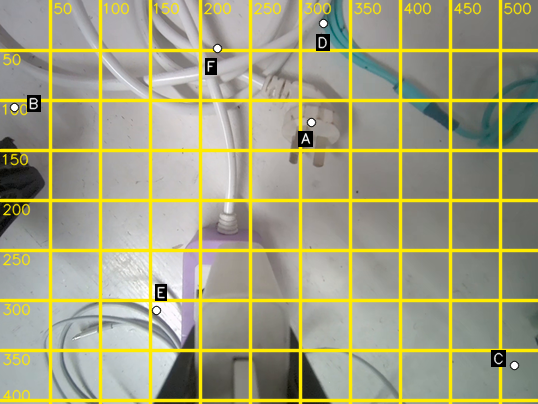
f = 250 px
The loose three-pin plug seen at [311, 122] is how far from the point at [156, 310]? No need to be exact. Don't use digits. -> one hundred sixty-two millimetres
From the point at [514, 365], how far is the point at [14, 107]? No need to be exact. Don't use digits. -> three hundred ninety-three millimetres
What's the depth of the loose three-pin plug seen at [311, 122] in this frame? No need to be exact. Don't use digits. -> one hundred fifty millimetres
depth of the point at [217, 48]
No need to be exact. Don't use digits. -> one hundred sixty-four millimetres
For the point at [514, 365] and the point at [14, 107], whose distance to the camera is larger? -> the point at [514, 365]
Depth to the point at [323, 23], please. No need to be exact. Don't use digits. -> one hundred sixty-eight millimetres
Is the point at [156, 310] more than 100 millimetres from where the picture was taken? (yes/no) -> yes
